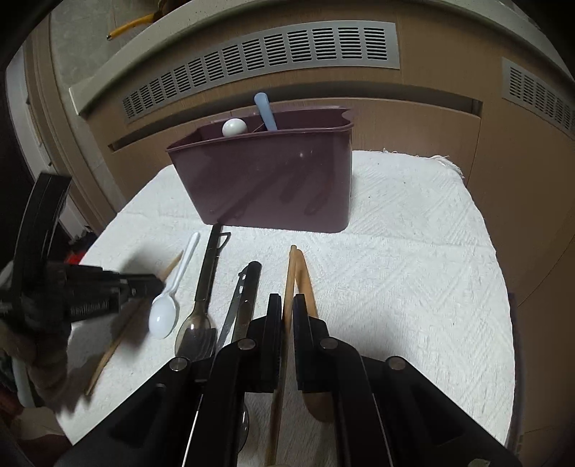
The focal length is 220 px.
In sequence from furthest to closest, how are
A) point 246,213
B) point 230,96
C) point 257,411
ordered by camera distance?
point 230,96
point 246,213
point 257,411

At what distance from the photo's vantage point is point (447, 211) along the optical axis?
0.20 metres

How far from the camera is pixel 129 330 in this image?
0.557ft

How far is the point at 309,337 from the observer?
83mm

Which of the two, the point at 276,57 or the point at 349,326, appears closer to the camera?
the point at 349,326

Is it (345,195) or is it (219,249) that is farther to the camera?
(219,249)

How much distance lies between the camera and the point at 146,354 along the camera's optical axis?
151 mm

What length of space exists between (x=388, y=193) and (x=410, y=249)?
9.1 cm

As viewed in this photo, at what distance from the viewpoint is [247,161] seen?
181 mm

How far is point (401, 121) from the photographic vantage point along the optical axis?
279 mm

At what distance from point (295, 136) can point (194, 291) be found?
163 millimetres

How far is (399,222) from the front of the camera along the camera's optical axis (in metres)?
0.21

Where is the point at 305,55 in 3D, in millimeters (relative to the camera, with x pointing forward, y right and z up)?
(242, 29, 283)

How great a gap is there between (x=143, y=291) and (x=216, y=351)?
3.63 inches

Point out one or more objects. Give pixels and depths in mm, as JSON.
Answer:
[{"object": "chopstick", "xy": [289, 276], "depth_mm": 180}]

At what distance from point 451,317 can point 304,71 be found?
14.28 inches

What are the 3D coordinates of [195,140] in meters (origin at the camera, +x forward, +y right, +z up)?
(0.233, -0.111, 0.126)

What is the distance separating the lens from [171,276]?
212 mm
